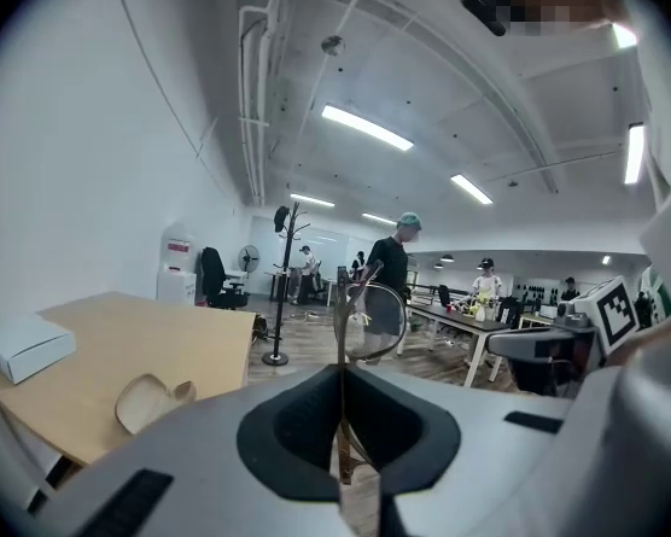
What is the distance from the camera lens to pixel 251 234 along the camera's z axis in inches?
196.34

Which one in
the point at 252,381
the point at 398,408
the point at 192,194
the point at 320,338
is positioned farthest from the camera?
the point at 320,338

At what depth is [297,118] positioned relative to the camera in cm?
276.8

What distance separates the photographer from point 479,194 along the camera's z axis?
2.578 m

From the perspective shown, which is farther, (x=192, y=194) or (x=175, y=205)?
(x=192, y=194)

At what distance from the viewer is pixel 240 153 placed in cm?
313.6

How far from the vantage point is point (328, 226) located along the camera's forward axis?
551.8cm

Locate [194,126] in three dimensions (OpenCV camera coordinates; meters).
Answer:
(-1.414, -1.444, 1.282)

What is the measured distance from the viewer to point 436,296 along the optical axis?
506.5 centimetres

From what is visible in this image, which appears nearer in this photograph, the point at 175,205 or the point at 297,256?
the point at 175,205

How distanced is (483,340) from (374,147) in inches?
145.95

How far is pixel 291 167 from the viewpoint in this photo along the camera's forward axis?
14.286ft

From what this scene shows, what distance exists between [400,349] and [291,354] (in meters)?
1.505

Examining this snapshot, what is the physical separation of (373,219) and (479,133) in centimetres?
388.6

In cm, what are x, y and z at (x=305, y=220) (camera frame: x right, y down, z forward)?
(-90.7, -148.7, 544.5)

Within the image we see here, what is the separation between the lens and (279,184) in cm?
506.1

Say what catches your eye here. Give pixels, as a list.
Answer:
- glasses [374, 316]

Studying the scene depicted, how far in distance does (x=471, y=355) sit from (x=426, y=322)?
94.02 inches
